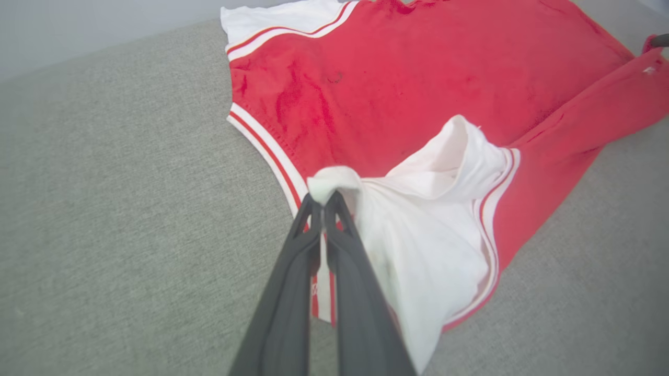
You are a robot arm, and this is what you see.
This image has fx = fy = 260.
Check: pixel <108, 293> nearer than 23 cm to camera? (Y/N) Y
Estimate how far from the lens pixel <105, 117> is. About 20.7 cm
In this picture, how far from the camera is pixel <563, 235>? About 17.9 cm
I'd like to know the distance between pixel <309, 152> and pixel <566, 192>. About 19.9 cm
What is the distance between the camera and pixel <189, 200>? About 17.2 cm
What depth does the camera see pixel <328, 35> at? About 25.3 cm
